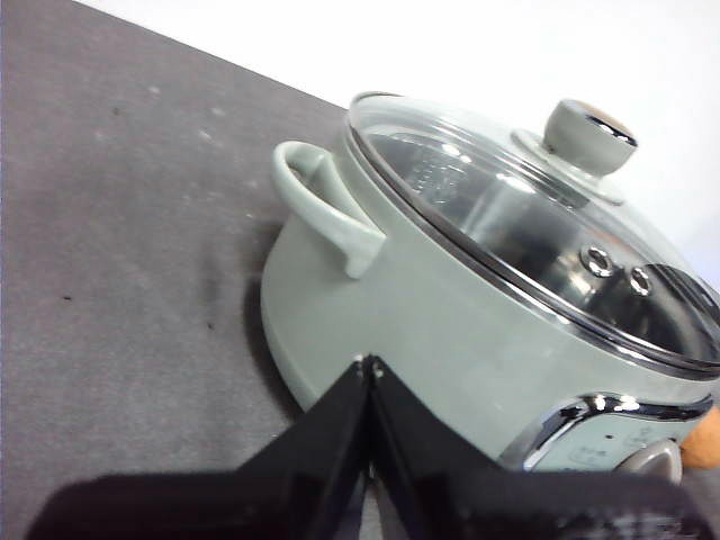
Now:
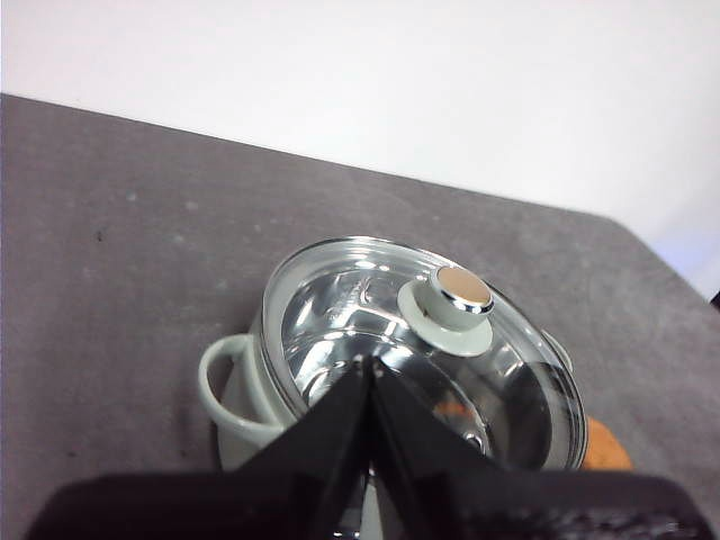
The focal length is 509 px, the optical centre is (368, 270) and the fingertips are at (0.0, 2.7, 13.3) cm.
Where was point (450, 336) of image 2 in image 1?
[582, 176]
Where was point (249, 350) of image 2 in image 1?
[331, 162]
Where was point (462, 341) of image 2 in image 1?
[594, 184]
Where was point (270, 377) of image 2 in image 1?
[370, 179]
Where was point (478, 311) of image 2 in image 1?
[625, 140]
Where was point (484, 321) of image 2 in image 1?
[625, 162]
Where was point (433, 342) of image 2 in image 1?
[564, 180]
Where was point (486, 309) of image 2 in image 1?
[632, 144]
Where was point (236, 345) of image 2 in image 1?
[311, 159]
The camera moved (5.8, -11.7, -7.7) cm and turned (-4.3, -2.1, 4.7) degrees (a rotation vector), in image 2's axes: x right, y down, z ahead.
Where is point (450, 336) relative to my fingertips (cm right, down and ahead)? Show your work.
Match in image 1: (582, 176)
Lens distortion: small
Without the rotation = (582, 176) rotated by (4.3, 2.1, -4.7) degrees = (598, 115)
Shift in y = 115 - 336 = -221 px
Pixels from centre = 115 - 270 = -155 px
Depth = (focal length · move down - pixels from centre · move ahead) / shift = (509 · (-11.7) - (-155) · (-7.7)) / (-221) = (-5955.3 - 1193.5) / (-221) = -7148.8 / (-221) = 32.3 cm
Right of the camera = (x - centre x) · depth / focal length = (450 - 368) · 32.3 / 509 = 5.2 cm
Down from the camera = (y - centre y) · depth / focal length = (336 - 270) · 32.3 / 509 = 4.2 cm
From the fingertips = (right, down, depth) - fingertips = (5.2, 4.2, 32.3) - (0.0, 2.7, 13.3) = (5.2, 1.5, 19.0) cm
Between the fingers? no
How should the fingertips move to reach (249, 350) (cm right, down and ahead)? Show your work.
Match in image 1: (331, 162)
Lens distortion: small
Without the rotation = (331, 162) rotated by (4.3, 2.1, -4.7) degrees = (339, 124)
Shift in y = 124 - 350 = -226 px
Pixels from centre = 124 - 270 = -146 px
Depth = (focal length · move down - pixels from centre · move ahead) / shift = (509 · (-11.7) - (-146) · (-7.7)) / (-226) = (-5955.3 - 1124.2) / (-226) = -7079.5 / (-226) = 31.3 cm
Right of the camera = (x - centre x) · depth / focal length = (249 - 368) · 31.3 / 509 = -7.3 cm
Down from the camera = (y - centre y) · depth / focal length = (350 - 270) · 31.3 / 509 = 4.9 cm
From the fingertips = (right, down, depth) - fingertips = (-7.3, 4.9, 31.3) - (0.0, 2.7, 13.3) = (-7.3, 2.2, 18.0) cm
Between the fingers? no
